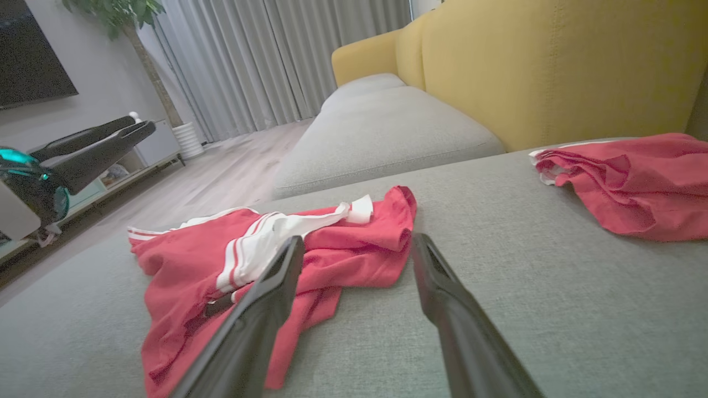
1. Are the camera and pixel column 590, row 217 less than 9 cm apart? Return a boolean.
False
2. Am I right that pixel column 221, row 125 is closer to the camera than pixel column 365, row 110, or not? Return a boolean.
False
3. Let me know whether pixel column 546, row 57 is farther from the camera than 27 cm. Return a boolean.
True
